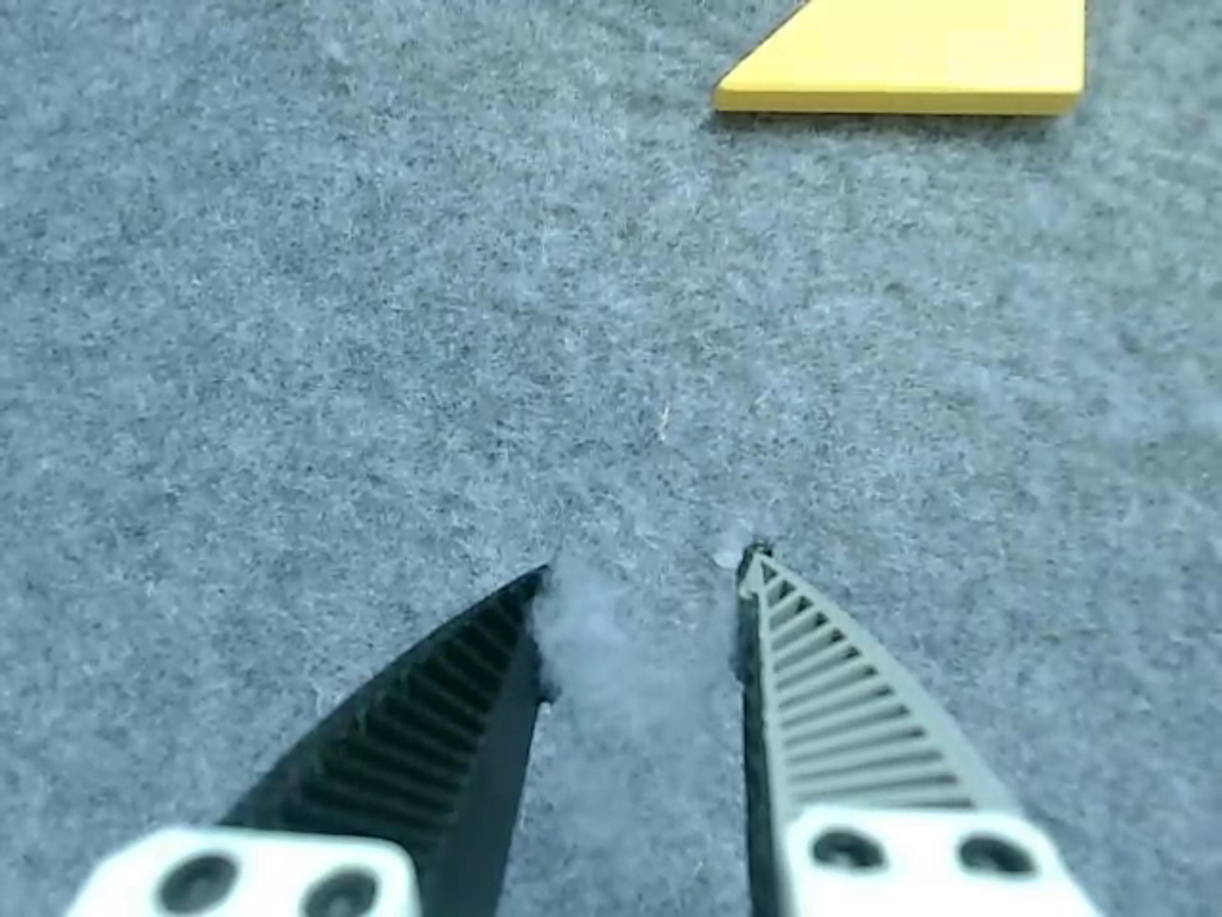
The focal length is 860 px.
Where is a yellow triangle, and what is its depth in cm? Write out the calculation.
Position in the image: (919, 48)
Edges: (743, 58), (1085, 58)
Size in pixels = 1085 - 743 = 342 px
Actual size ~ 6.3 cm
Distance from the camera = focal length * actual size / size in pixels = 860 * 6.3 / 342 = 15.8 cm
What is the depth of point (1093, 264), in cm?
16.5
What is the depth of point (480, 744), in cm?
9.9
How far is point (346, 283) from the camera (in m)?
0.181
